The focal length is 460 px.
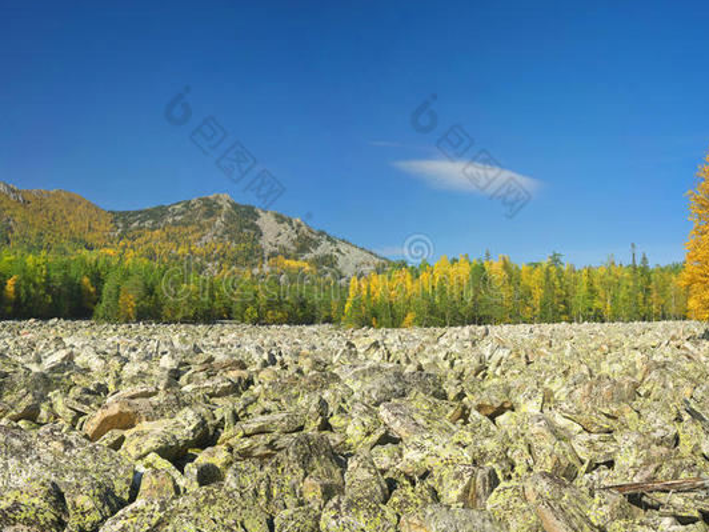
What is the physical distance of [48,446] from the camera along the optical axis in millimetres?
7197

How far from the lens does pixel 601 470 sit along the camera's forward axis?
7.38 meters

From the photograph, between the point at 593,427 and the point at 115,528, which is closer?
the point at 115,528

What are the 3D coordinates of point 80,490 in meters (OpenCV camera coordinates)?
(-3.70, 3.02, 6.16)

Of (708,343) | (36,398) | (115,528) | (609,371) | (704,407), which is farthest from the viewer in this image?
(708,343)

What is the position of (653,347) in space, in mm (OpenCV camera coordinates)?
(11953, 3263, 18906)

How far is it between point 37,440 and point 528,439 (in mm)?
8182

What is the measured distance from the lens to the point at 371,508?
6.08 meters

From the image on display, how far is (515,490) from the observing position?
640 cm

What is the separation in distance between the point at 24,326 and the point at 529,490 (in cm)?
7477

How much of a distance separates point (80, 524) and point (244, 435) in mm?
3339

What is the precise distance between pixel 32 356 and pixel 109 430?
1213 centimetres

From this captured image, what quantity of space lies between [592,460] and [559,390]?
4615 mm

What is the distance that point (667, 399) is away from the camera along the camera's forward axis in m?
9.71

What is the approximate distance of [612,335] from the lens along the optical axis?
30103 millimetres

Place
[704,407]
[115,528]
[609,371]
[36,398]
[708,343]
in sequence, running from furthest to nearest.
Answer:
[708,343], [609,371], [36,398], [704,407], [115,528]

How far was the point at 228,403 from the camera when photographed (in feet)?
35.6

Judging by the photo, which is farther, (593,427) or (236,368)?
(236,368)

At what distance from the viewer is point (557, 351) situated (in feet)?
63.1

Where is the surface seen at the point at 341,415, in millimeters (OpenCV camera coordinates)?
(-286, 3300, 10243)

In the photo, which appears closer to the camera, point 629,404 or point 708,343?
point 629,404

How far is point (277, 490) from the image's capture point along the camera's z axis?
6.52 meters

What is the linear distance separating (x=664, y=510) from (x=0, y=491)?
8693 millimetres
